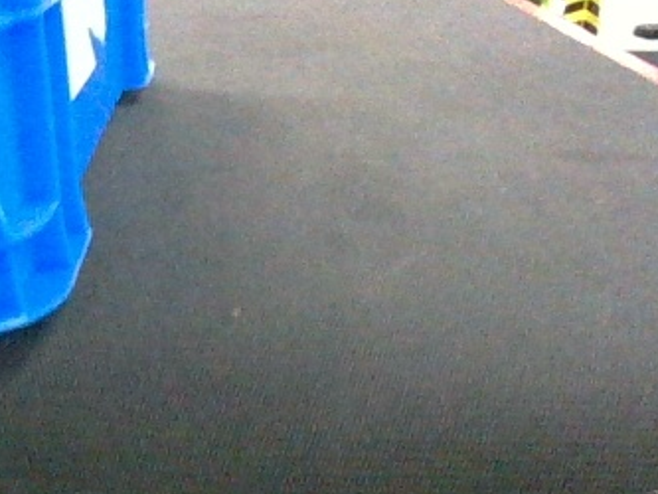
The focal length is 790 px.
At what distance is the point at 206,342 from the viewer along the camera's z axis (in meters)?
0.25

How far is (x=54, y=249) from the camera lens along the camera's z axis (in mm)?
240

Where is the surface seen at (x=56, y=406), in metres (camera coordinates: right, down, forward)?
(-0.080, 0.046, 0.221)

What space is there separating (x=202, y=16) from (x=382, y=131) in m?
0.41

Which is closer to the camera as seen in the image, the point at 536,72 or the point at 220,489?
the point at 220,489

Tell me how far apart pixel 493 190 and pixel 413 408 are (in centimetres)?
18.3

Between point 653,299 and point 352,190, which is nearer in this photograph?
point 653,299

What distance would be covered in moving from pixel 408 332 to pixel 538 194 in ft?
0.51

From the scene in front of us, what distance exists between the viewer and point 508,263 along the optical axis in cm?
31.6

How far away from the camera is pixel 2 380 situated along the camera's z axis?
0.23 m

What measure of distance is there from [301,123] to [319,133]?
0.081 feet

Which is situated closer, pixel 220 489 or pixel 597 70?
pixel 220 489

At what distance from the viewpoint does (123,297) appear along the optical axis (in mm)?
269

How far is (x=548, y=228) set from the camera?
351 mm

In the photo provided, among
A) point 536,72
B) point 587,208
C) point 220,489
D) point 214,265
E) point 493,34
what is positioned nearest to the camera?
point 220,489

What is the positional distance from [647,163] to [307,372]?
0.921ft

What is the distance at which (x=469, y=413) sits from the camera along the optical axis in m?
0.23

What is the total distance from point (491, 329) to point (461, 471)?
0.202 feet

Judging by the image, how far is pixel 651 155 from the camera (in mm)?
458

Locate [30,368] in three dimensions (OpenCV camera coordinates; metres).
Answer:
(-0.091, 0.037, 0.232)

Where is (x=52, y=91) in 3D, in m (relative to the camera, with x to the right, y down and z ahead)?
(-0.081, -0.045, 0.230)

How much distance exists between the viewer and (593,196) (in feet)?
1.29

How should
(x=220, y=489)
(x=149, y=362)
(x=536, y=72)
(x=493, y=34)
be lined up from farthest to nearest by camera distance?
(x=493, y=34)
(x=536, y=72)
(x=149, y=362)
(x=220, y=489)
